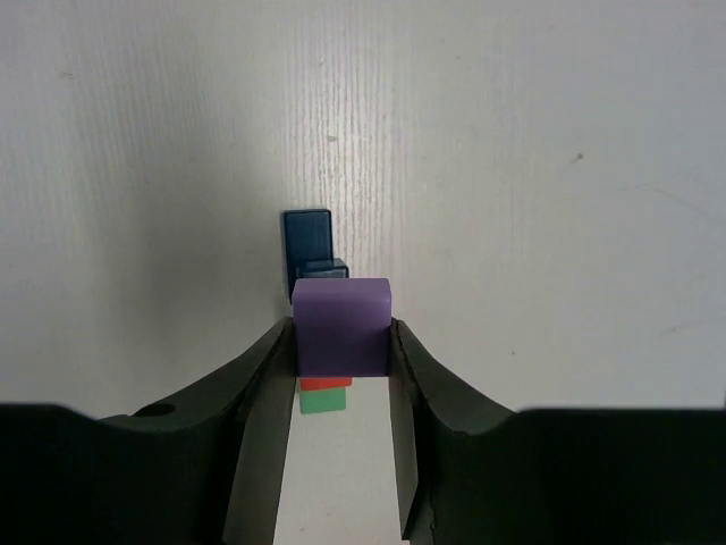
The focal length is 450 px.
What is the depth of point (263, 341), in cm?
11.8
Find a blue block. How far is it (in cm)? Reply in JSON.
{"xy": [306, 227], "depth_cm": 27.9}
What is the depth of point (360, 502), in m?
0.35
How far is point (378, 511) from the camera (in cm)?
35.1
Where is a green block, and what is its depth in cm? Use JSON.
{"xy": [321, 400], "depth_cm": 28.9}
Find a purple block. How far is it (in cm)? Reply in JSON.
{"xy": [342, 315], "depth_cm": 13.7}
